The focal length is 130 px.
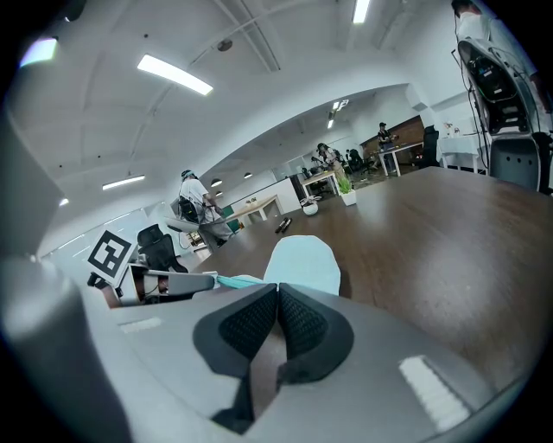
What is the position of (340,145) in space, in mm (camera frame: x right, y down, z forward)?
(2483, -2972, 4622)

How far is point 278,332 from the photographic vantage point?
0.469ft

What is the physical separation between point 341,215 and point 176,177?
16.342ft

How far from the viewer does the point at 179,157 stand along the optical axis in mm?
3239

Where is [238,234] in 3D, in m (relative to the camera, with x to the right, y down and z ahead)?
(-0.250, 0.095, 0.790)

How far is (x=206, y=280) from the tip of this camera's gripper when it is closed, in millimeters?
138

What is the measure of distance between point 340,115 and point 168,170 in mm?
6732

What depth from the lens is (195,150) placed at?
3056 millimetres

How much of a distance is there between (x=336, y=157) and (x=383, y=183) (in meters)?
2.872

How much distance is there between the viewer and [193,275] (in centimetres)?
16.7

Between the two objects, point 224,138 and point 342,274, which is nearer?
point 342,274

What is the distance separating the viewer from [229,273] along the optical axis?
0.358m

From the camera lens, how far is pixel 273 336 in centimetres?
13.9

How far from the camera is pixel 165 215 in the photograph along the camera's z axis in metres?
4.093

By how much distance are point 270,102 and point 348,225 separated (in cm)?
315.9

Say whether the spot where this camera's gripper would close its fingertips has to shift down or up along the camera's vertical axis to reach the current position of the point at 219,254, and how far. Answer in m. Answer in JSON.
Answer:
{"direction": "down", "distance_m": 0.115}

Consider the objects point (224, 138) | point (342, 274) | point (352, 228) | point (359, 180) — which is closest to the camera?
point (342, 274)

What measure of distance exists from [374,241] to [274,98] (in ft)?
10.717

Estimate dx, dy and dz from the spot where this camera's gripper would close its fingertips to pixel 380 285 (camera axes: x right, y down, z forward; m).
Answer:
(0.146, 0.039, 0.034)

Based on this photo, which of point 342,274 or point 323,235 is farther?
point 323,235

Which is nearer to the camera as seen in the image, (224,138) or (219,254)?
(219,254)

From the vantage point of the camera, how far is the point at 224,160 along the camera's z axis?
309.3cm

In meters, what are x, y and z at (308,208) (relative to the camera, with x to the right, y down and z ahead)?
(0.120, -0.045, 0.530)

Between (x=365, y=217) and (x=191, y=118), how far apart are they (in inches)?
165.93

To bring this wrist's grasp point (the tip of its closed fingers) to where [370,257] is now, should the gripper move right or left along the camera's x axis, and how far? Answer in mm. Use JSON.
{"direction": "right", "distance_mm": 167}

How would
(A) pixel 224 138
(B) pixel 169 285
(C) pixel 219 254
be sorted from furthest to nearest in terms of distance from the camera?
(A) pixel 224 138 → (C) pixel 219 254 → (B) pixel 169 285

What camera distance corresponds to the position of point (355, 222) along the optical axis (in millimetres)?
327
